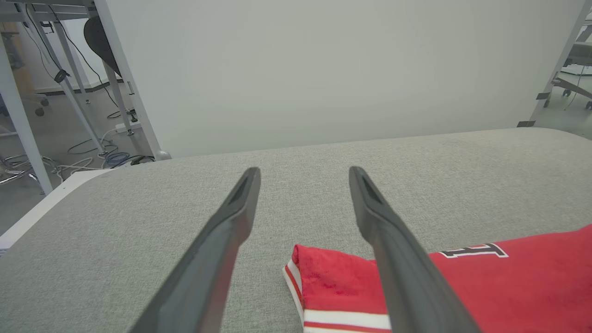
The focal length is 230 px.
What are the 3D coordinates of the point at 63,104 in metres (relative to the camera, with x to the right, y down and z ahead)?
(-2.218, -0.522, 2.043)

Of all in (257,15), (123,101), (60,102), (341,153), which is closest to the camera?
(341,153)

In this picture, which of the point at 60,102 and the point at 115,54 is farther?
the point at 60,102

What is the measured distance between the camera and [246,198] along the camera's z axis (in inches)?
3.38

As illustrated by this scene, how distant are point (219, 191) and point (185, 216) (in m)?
0.058

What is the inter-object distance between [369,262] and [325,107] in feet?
1.682

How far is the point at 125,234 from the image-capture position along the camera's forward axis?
0.272 metres

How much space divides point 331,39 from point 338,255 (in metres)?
0.528

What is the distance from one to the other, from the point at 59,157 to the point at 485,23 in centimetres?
205.0

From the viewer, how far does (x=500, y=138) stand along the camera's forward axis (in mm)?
459

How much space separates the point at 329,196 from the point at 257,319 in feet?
0.543

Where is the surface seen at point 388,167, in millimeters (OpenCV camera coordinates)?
(150, 13, 364)

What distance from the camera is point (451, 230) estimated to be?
0.821 ft

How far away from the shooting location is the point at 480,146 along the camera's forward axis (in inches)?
16.81

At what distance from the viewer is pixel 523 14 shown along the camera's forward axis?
536mm

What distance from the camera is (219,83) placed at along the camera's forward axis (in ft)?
1.990

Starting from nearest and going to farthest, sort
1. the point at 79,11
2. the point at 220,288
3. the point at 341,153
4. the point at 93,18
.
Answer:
the point at 220,288, the point at 341,153, the point at 93,18, the point at 79,11

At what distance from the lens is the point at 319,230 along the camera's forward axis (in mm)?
260

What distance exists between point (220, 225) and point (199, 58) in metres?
0.612

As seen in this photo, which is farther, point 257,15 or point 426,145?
point 257,15

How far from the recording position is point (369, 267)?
202 millimetres

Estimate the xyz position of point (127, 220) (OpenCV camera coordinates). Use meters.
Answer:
(-0.222, 0.082, 0.292)
